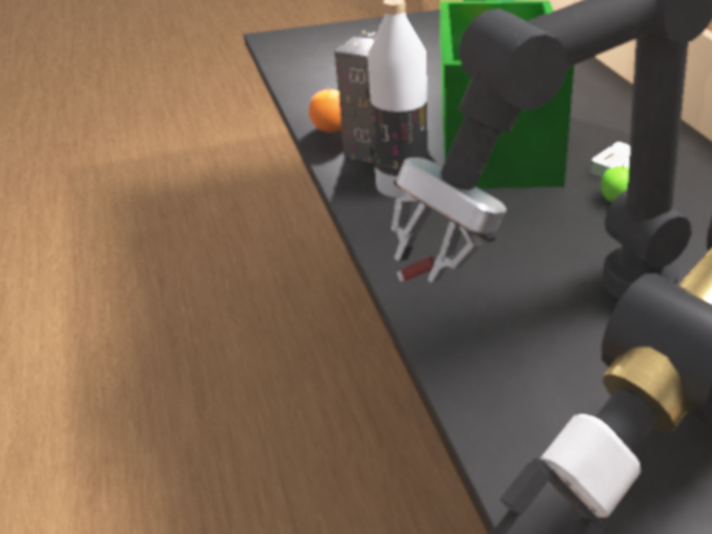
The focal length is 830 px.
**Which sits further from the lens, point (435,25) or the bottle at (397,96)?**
Point (435,25)

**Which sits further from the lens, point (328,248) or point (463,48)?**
Point (328,248)

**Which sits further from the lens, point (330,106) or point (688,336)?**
Point (330,106)

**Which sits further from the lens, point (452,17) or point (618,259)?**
Point (452,17)

